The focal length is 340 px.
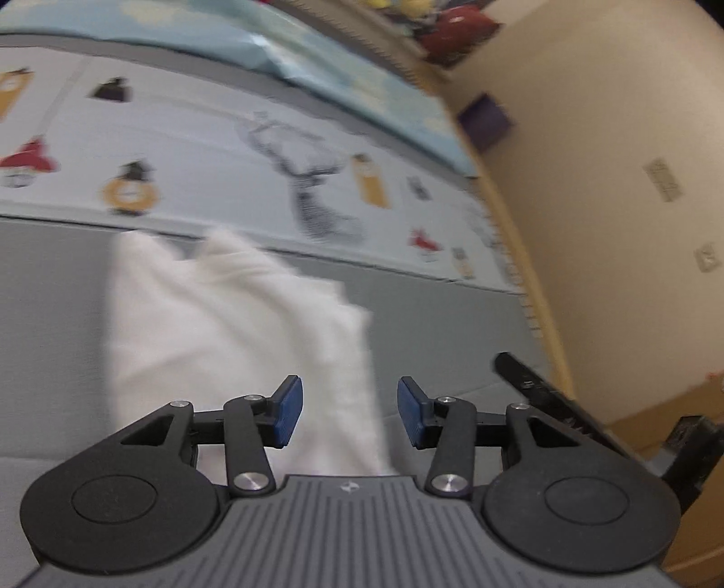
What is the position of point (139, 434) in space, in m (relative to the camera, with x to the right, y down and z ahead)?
(-0.062, 0.036, 0.076)

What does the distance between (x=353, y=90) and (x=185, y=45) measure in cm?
47.2

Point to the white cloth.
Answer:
(235, 326)

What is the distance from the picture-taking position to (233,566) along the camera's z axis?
3.8 cm

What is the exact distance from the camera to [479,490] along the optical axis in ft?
0.20

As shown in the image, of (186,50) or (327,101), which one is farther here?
(327,101)

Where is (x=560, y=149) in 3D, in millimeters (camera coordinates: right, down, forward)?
(822, -633, 1094)

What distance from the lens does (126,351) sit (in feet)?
0.70

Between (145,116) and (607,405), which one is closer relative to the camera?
(145,116)

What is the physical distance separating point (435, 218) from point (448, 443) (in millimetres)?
757

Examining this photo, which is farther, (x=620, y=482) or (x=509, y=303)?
(x=509, y=303)

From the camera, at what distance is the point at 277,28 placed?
60.8cm

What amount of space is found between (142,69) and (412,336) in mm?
649

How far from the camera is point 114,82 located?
0.31 m

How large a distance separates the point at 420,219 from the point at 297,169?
0.32 meters

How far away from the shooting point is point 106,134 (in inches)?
11.15

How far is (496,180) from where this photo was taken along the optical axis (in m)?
1.31

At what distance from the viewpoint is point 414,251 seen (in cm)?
65.5

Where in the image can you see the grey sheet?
(45, 294)
